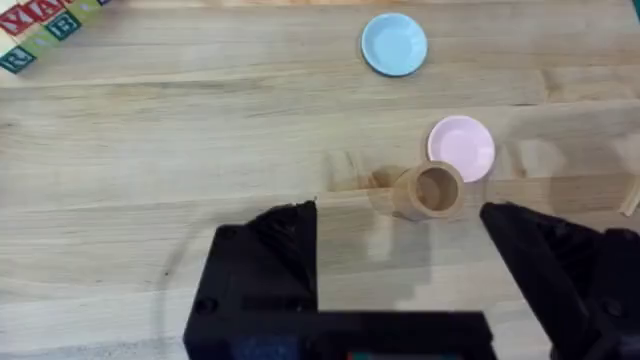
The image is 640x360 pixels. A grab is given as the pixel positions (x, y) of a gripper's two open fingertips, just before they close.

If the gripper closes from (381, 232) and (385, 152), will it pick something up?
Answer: No

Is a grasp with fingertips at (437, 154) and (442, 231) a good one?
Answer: Yes

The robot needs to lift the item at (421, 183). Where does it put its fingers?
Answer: [[412, 159], [438, 228]]

